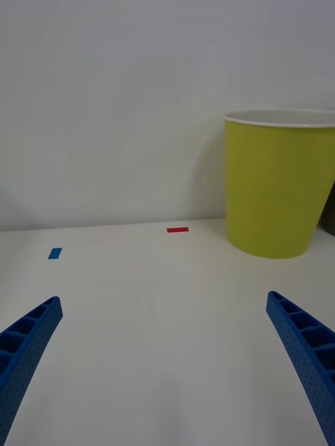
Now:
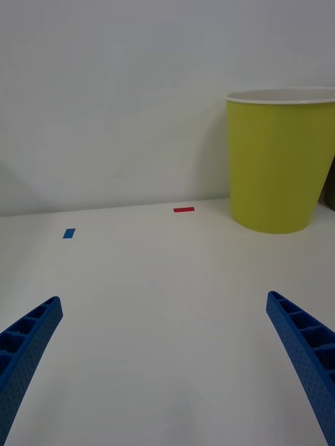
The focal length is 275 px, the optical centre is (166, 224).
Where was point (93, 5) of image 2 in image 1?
[90, 19]
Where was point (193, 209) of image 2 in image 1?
[187, 229]
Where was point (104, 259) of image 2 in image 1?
[91, 284]
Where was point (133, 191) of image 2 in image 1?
[125, 209]
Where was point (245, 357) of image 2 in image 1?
[246, 403]
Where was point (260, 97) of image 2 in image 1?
[258, 117]
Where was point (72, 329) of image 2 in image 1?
[53, 368]
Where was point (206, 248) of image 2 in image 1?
[201, 273]
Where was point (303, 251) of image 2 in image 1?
[302, 279]
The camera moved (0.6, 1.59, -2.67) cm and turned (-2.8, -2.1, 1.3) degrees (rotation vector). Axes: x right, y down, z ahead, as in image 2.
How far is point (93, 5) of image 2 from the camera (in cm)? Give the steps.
In image 1: (90, 19)
Lens distortion: small
With the camera's turn undone = (90, 19) rotated by (2.8, 2.1, -1.3) degrees = (93, 1)
Parallax in y = 1 - 5 = -4 px, too small to triangulate
Depth by eye ~ 46.1 cm
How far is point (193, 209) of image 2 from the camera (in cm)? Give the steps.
In image 1: (187, 229)
Lens distortion: small
With the camera's turn undone = (187, 229) rotated by (2.8, 2.1, -1.3) degrees = (197, 215)
Parallax in y = 215 - 209 = 6 px, too small to triangulate
Depth by eye ~ 62.4 cm
